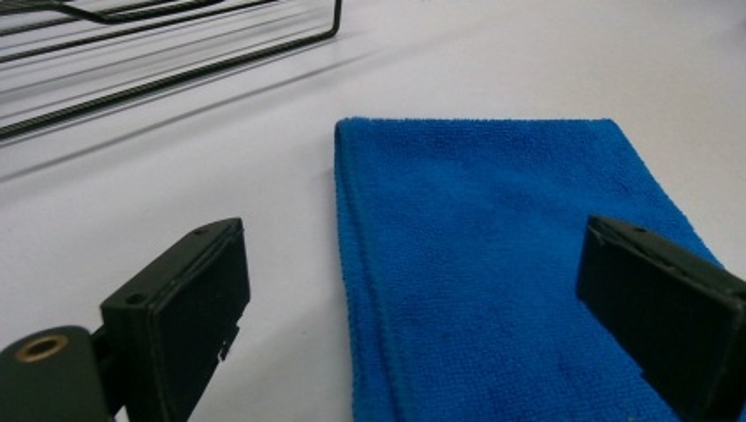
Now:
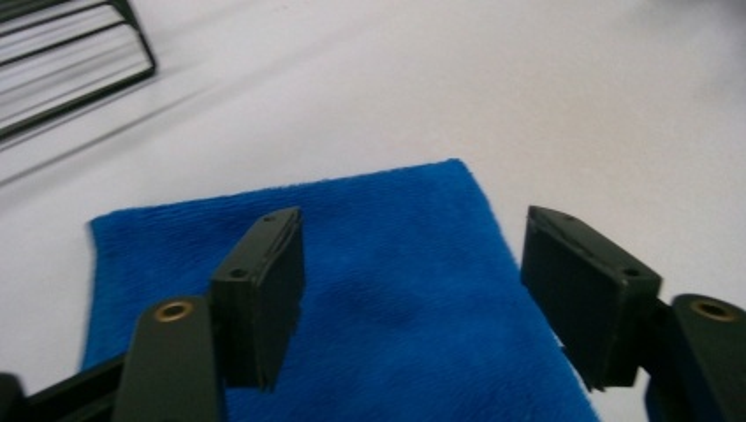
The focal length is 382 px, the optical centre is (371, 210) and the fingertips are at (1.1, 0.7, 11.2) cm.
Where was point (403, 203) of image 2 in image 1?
[572, 145]
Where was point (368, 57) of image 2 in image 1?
[505, 44]
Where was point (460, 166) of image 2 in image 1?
[613, 124]
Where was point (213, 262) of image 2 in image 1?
[423, 171]
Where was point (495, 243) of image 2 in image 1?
[652, 182]
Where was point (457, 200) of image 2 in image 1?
[615, 149]
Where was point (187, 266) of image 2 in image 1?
[407, 169]
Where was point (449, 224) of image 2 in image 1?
[610, 165]
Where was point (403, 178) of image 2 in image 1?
[571, 126]
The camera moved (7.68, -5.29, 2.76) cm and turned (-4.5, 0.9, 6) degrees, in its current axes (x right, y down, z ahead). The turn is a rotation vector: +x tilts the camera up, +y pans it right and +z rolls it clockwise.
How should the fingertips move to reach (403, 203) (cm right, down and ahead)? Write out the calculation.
Same point in image 1: (572, 145)
Lens distortion: small
With the camera's turn undone = (572, 145) rotated by (4.5, -0.9, -6) degrees = (559, 94)
Disparity in x = 559 - 403 = 156 px
Pixels from centre = 559 - 371 = 188 px
Depth = (focal length * move right - pixels from centre * move ahead) / disparity = (382 * 7.68 - 188 * 2.76) / 156 = (2933.76 - 518.88) / 156 = 2414.88 / 156 = 15.5 cm
Right of the camera = (x - centre x) * depth / focal length = (403 - 371) * 15.5 / 382 = 1.3 cm
Down from the camera = (y - centre y) * depth / focal length = (203 - 210) * 15.5 / 382 = -0.3 cm
From the fingertips = (right, down, depth) - fingertips = (1.3, -0.3, 15.5) - (1.1, 0.7, 11.2) = (0.2, -1.0, 4.3) cm
Would the fingertips close on that exact spot? no
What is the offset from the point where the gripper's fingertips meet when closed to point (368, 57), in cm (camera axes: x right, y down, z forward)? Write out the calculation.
Same point in image 1: (505, 44)
Lens distortion: small
With the camera's turn undone = (505, 44) rotated by (4.5, -0.9, -6) degrees = (483, -5)
Disparity in x = 483 - 368 = 115 px
Pixels from centre = 483 - 371 = 112 px
Depth = (focal length * move right - pixels from centre * move ahead) / disparity = (382 * 7.68 - 112 * 2.76) / 115 = (2933.76 - 309.12) / 115 = 2624.64 / 115 = 22.8 cm
Right of the camera = (x - centre x) * depth / focal length = (368 - 371) * 22.8 / 382 = -0.2 cm
Down from the camera = (y - centre y) * depth / focal length = (57 - 210) * 22.8 / 382 = -9.1 cm
From the fingertips = (right, down, depth) - fingertips = (-0.2, -9.1, 22.8) - (1.1, 0.7, 11.2) = (-1.3, -9.8, 11.6) cm
Would the fingertips close on that exact spot? no
